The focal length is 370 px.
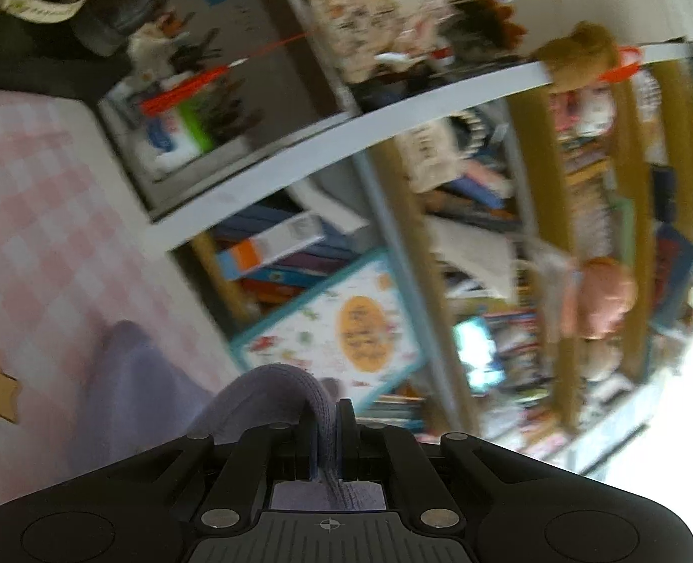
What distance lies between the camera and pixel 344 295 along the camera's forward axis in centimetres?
56.2

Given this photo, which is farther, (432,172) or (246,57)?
(246,57)

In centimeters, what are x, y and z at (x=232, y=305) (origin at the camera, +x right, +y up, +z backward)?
(-15.9, -3.1, -50.5)

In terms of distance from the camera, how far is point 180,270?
0.45m

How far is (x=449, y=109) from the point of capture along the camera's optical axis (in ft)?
1.50

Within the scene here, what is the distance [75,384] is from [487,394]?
2.294ft

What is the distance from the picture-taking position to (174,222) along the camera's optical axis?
0.42 metres

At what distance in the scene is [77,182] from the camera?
0.27m

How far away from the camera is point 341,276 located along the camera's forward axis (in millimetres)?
555

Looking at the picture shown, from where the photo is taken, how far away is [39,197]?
0.654 ft

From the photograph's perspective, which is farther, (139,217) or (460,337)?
(460,337)

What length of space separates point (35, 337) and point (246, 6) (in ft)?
2.37

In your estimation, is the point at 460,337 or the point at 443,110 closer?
the point at 443,110

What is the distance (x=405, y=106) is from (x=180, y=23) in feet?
1.37

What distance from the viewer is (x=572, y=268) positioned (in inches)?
22.95

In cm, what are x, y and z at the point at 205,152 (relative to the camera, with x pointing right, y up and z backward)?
(-19.2, 18.2, -47.4)

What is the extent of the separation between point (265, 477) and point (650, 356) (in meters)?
1.23
